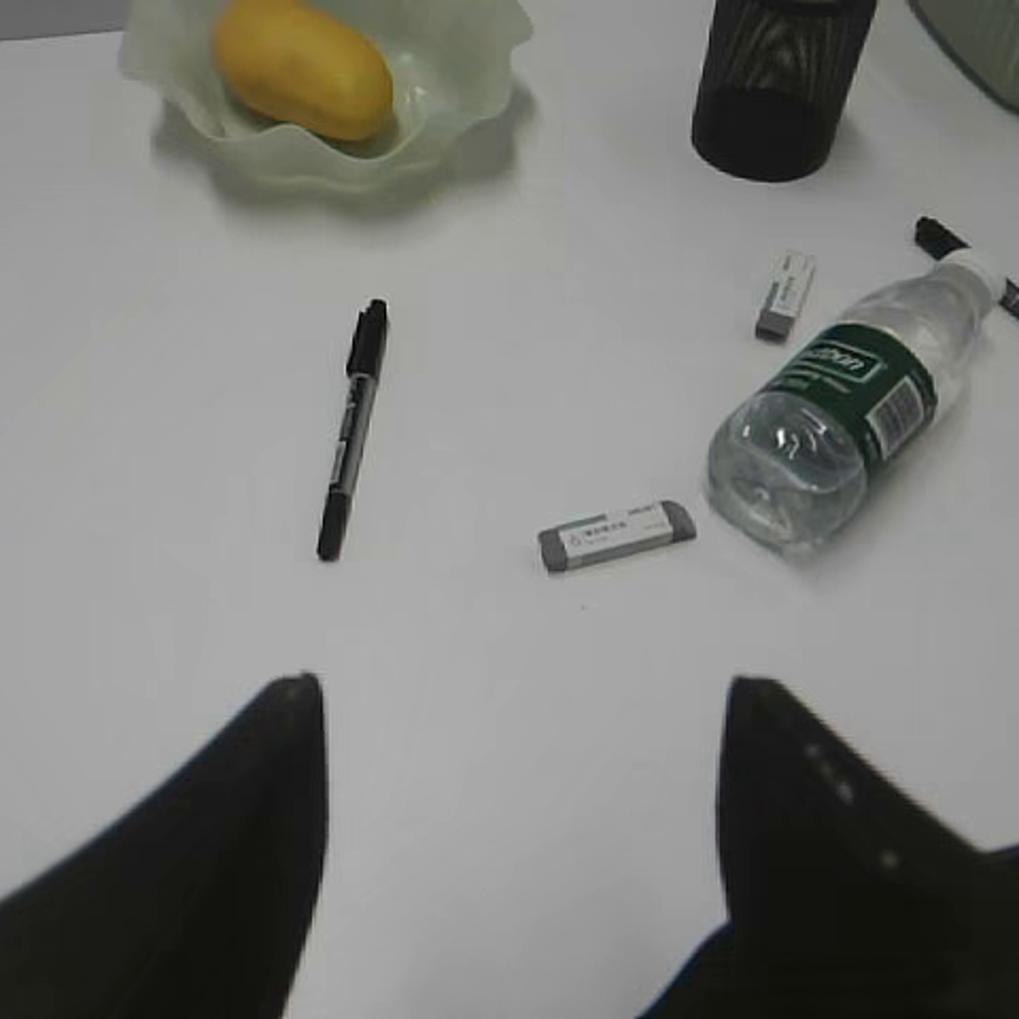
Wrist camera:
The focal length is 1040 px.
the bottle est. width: 2.0 inches
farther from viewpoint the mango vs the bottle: the mango
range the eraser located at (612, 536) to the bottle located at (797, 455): 3.1 inches
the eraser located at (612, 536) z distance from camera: 16.3 inches
